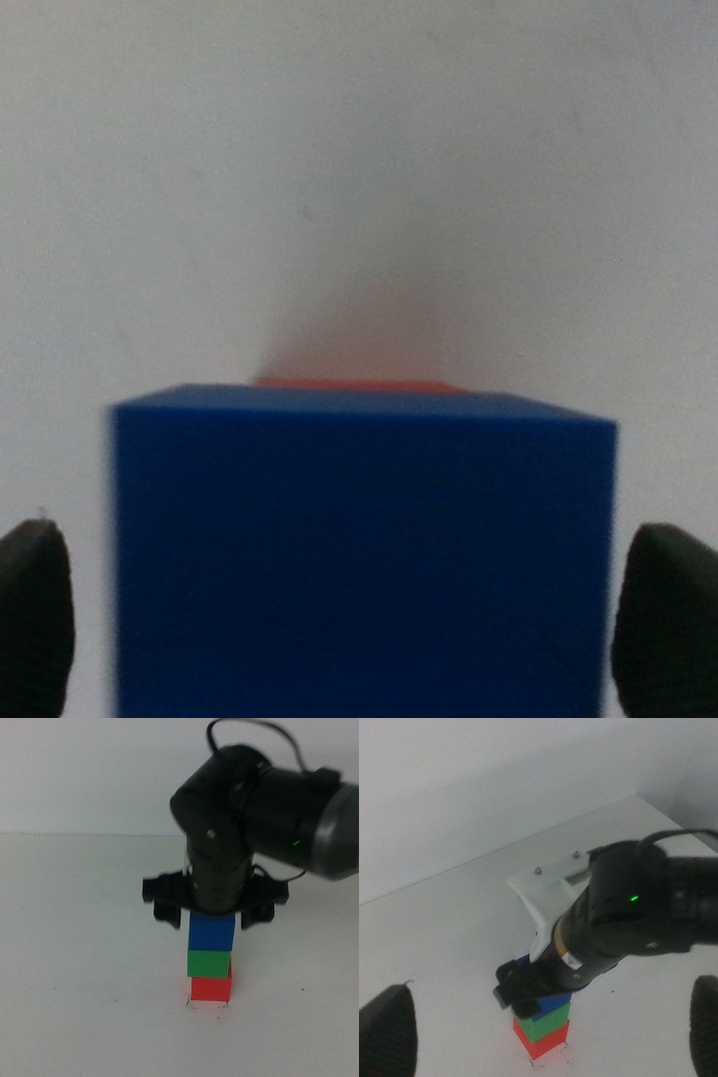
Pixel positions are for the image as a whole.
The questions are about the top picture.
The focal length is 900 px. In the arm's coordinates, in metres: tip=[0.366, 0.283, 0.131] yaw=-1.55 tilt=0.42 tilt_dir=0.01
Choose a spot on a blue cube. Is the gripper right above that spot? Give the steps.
Blue cube: pixel (363, 548)
Going straight down, the gripper lands at: (331, 606)
Error right in the picture ≈ 0.004 m
Error up in the picture ≈ 0.007 m
Picture right, in the arm's axes = (cos(yaw), sin(yaw)) = (cos(-1.55), sin(-1.55)) = (0.021, -1.000)
Picture up, in the arm's axes = (-sin(yaw), cos(yaw)) = (1.000, 0.021)
Move = error right × picture right + error up × picture up = 0.004 × (0.021, -1.000) + 0.007 × (1.000, 0.021) = (0.007, -0.004) m
Target = tip + move = (0.366, 0.283) + (0.007, -0.004) = (0.373, 0.279) m
Length of the move = √(0.007² + (-0.004)²) = 0.008 m
Lined up (within 0.02 m)? 0.008 < 0.02, so yes
